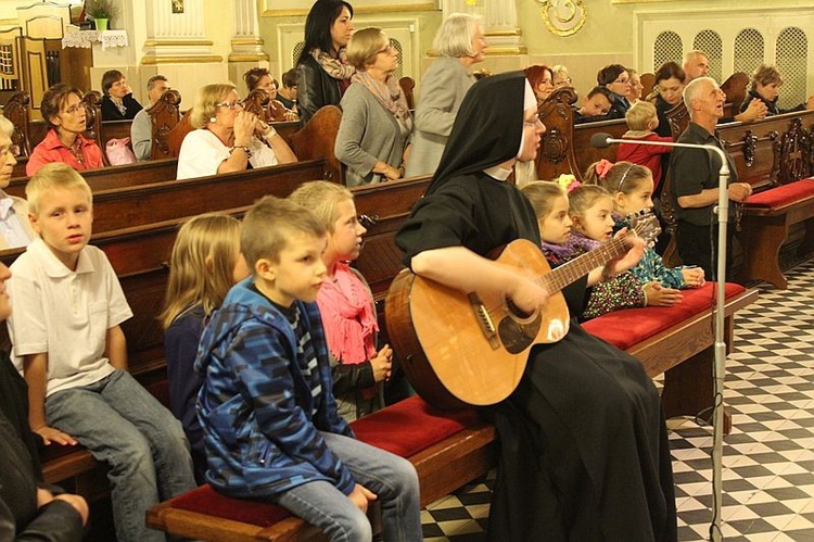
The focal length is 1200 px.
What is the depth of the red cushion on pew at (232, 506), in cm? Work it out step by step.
Opposite edges: (183, 495), (287, 518)
Actual size ≈ 27.8 cm
Size in pixels = √((287 - 183)² + (518 - 495)²) = 107 px
Depth = focal length × actual size / size in pixels = 1200 × 27.8 / 107 = 311.8 cm
